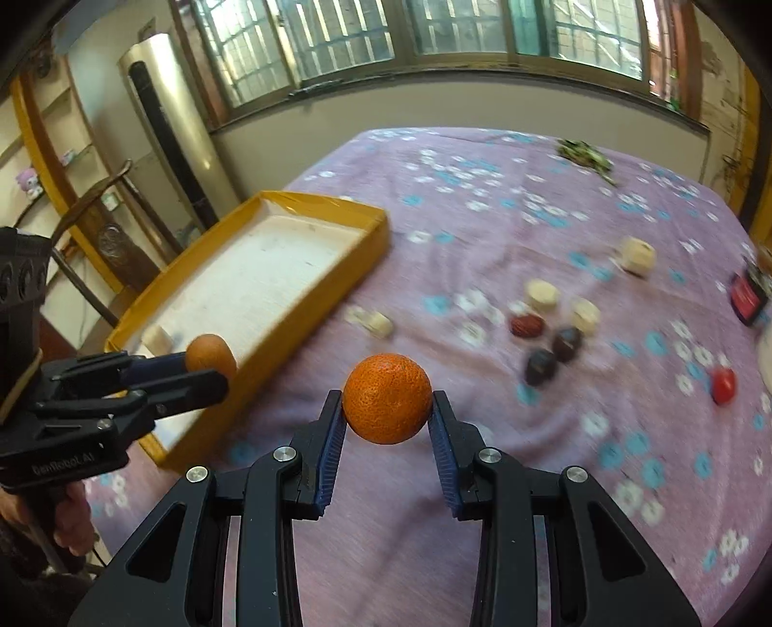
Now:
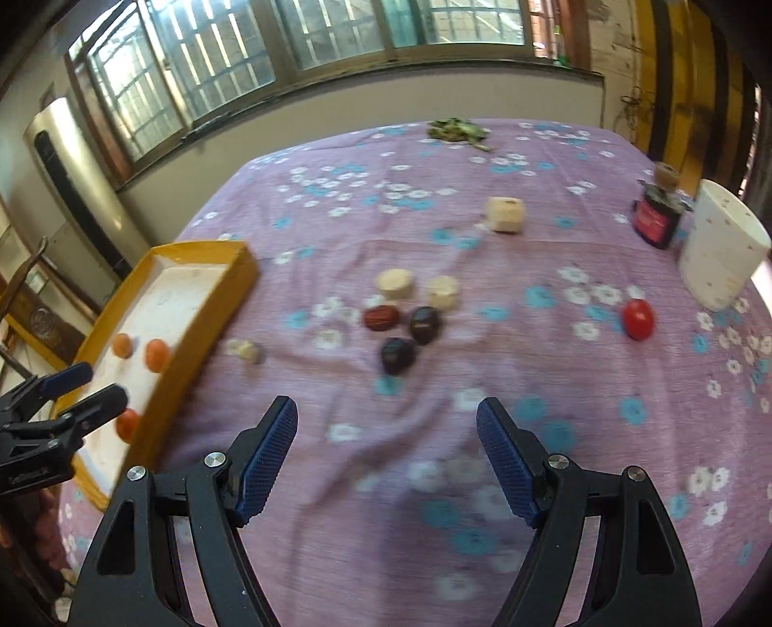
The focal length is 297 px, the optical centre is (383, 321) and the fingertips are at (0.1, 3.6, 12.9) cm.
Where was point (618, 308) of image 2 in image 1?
[710, 371]
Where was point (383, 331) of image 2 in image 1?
[526, 339]
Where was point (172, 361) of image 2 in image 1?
[287, 315]
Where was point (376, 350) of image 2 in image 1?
[521, 357]
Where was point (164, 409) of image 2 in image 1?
[266, 365]
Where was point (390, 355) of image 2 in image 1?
[539, 366]
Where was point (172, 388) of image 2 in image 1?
[280, 344]
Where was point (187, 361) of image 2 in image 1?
[302, 319]
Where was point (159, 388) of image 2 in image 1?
[266, 342]
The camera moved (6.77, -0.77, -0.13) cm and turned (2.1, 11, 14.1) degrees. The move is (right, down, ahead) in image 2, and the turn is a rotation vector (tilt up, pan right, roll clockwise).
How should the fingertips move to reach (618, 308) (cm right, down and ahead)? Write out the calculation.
Same point in image 1: (710, 371)
Lens distortion: too large to triangulate
Estimated depth ≈ 18.8 cm
Right of the camera ≈ 19.4 cm
Down from the camera ≈ -1.1 cm
Offset = (right, down, depth) - fingertips = (19.4, -1.1, 18.8) - (0.1, 3.6, 12.9) = (19.3, -4.7, 5.9) cm
Between the fingers? no
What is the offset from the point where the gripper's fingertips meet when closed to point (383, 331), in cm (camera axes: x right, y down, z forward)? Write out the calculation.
Same point in image 1: (526, 339)
Lens distortion: too large to triangulate
Estimated depth ≈ 22.2 cm
Right of the camera = (x - centre x) * depth / focal length = (383 - 383) * 22.2 / 297 = 0.0 cm
Down from the camera = (y - centre y) * depth / focal length = (331 - 321) * 22.2 / 297 = 0.7 cm
Offset = (right, down, depth) - fingertips = (0.0, 0.7, 22.2) - (0.1, 3.6, 12.9) = (-0.1, -2.9, 9.3) cm
Between the fingers? no
